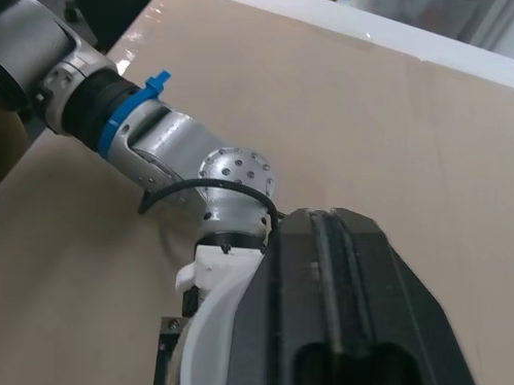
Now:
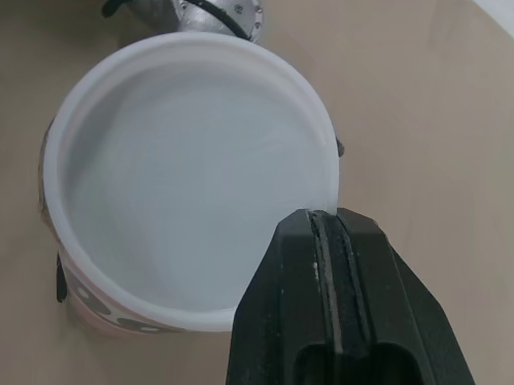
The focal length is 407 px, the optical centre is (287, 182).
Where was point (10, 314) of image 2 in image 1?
out of view
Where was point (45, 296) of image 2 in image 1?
out of view
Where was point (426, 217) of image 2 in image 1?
[481, 271]
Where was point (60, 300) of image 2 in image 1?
out of view
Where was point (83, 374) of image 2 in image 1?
out of view
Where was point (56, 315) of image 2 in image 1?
out of view
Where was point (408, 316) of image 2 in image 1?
on the gripper
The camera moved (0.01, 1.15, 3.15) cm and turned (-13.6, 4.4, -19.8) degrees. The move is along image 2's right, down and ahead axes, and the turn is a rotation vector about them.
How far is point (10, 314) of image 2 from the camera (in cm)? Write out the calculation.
Same point in image 1: out of view, so can't triangulate
Estimated depth ≈ 20.8 cm
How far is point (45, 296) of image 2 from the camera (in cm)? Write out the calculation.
Same point in image 1: out of view, so can't triangulate
Estimated depth ≈ 21.7 cm
